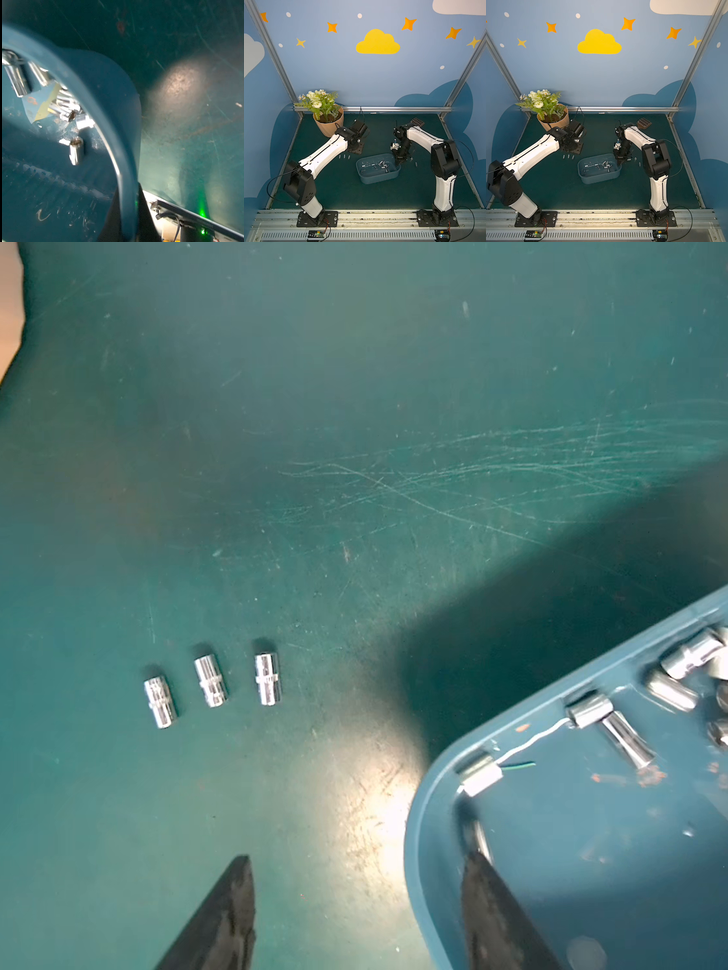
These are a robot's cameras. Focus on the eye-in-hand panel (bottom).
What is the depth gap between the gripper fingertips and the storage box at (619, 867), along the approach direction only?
around 0.078 m
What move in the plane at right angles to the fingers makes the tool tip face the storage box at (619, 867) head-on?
right: 0.133 m, then down: 0.127 m
